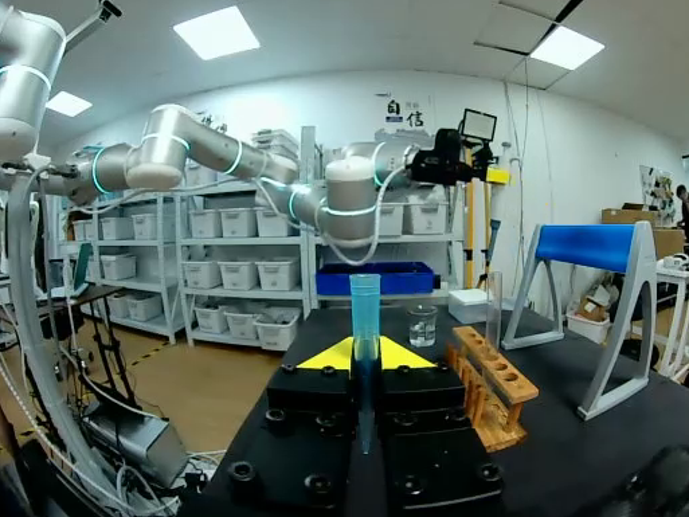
Depth of the stand at <598, 259> from the viewer? Round it.
29 cm
Guess how far the spot at <575, 285> is from the lens. Round it.
237 cm
Compute the depth of the spot at <352, 63> in camera coordinates. Round it.
229 cm
Could you estimate how far the spot at <245, 407> is from the camera? Round it.
146 cm
Tell me the distance between the stand at <598, 259> and the spot at <352, 63>. Round it.
277 cm
quick q: the spot at <204, 360> farther from cam than the spot at <382, 137>?
no
